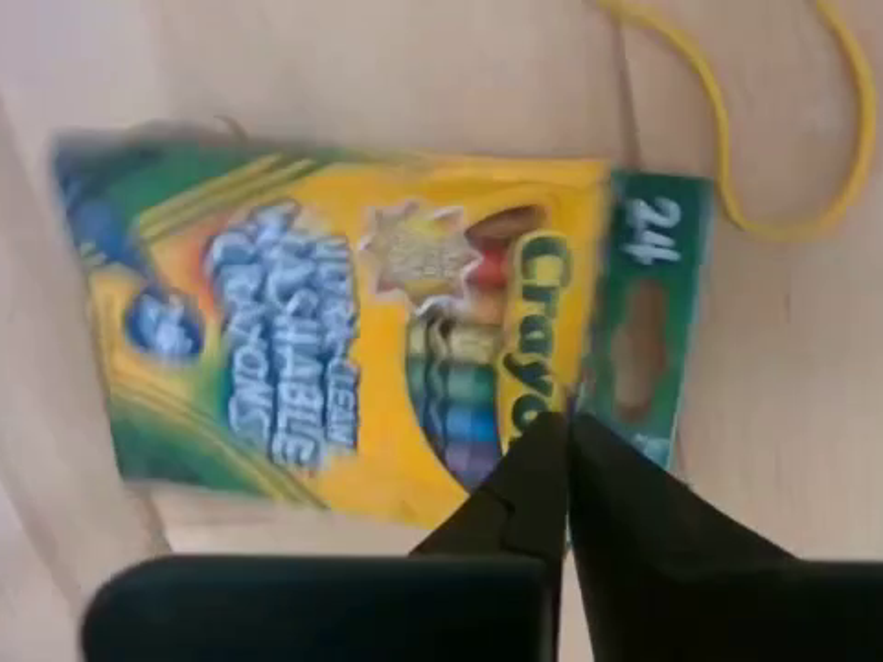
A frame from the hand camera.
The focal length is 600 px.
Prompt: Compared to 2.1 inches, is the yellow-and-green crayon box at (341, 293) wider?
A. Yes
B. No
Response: A.

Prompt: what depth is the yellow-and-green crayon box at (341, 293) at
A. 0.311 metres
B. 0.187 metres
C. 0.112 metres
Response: C.

